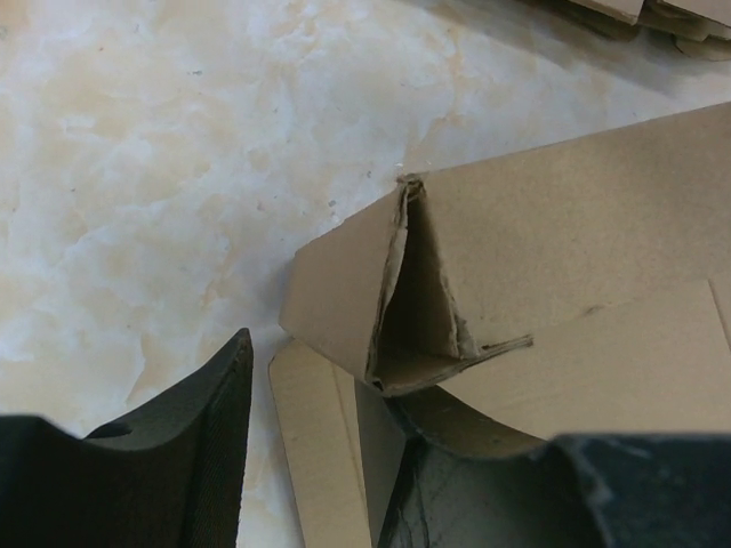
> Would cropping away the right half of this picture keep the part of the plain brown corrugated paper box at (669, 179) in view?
no
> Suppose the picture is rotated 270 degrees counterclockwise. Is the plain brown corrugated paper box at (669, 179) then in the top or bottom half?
bottom
